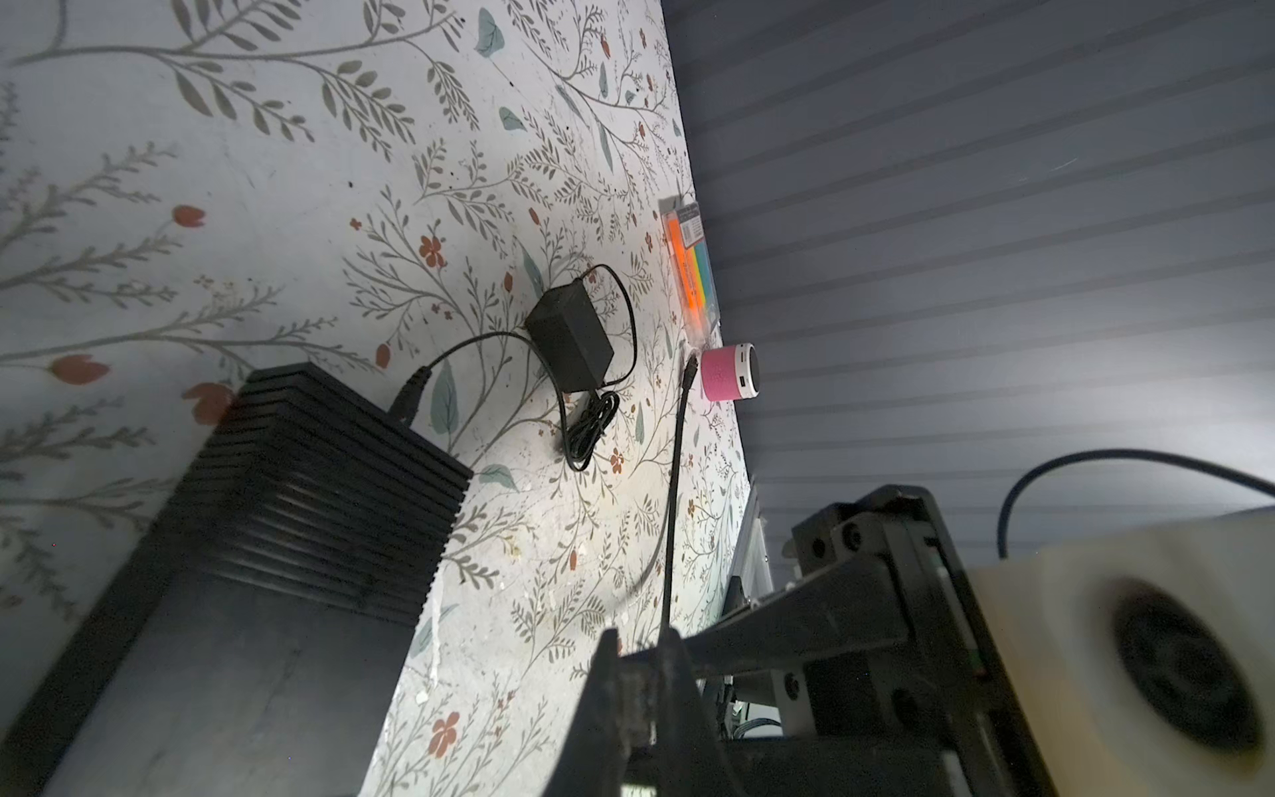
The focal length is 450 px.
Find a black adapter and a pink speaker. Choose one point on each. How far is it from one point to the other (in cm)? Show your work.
Black adapter: pixel (570, 337), depth ≈ 24.1 cm
Pink speaker: pixel (731, 372), depth ≈ 51.8 cm
Gap across the image ≈ 14.5 cm
Depth gap = 51.8 - 24.1 = 27.7 cm
Distance = √(gap across the image² + depth gap²) = √(14.5² + 27.7²) = 31.3 cm
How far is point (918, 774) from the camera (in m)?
0.097
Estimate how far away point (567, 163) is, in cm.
30.2
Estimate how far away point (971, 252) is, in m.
0.541
